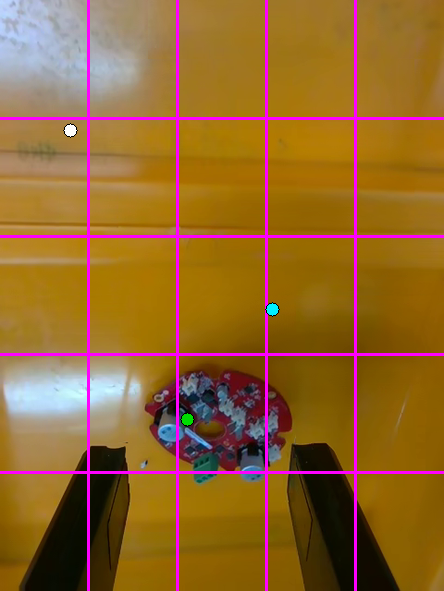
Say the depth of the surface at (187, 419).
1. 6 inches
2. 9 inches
2. 9 inches
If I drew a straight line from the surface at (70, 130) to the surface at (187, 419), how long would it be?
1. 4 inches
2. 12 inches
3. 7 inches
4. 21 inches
3. 7 inches
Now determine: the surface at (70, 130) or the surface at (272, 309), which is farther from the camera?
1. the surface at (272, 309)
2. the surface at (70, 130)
1. the surface at (272, 309)
